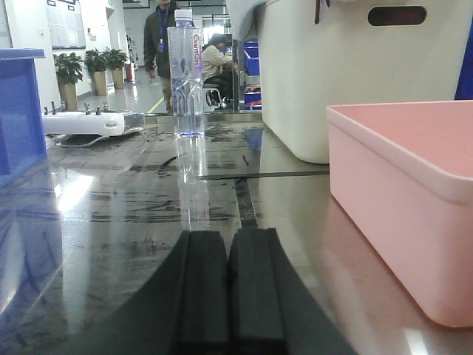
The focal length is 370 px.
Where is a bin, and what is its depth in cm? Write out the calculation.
Location: (22, 137)
Endpoints: (23, 49), (23, 171)
Size in the image = 171 - 49 = 122 px
Physical size ≈ 16.1 cm
Depth = focal length * physical size / size in the image = 370 * 16.1 / 122 = 48.8 cm
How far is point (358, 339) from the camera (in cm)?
21.8
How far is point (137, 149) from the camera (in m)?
0.627
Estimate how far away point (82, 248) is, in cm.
32.0
